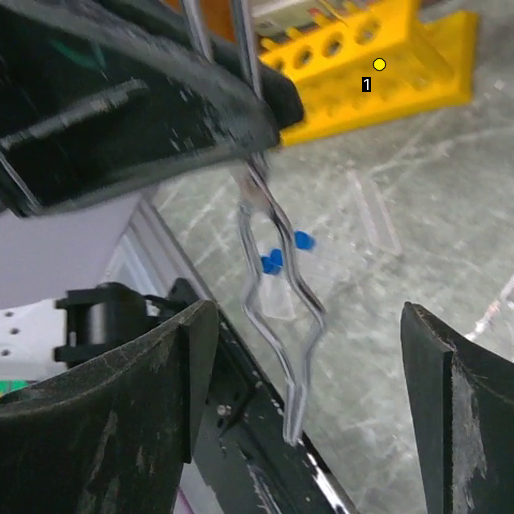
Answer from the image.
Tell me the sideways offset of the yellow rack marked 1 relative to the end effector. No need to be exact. right by 4 cm
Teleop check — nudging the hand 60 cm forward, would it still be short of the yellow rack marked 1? nope
